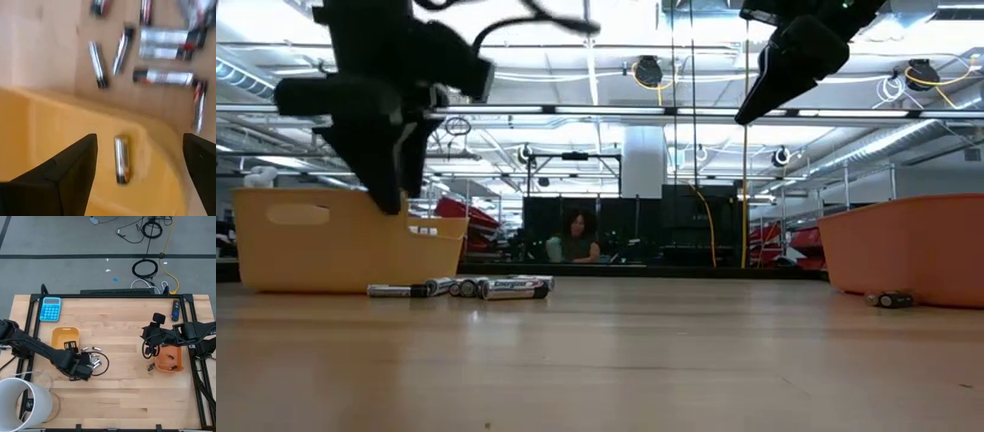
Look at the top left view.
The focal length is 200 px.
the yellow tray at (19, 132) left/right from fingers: Left 13.8 cm
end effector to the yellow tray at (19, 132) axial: 11.8 cm
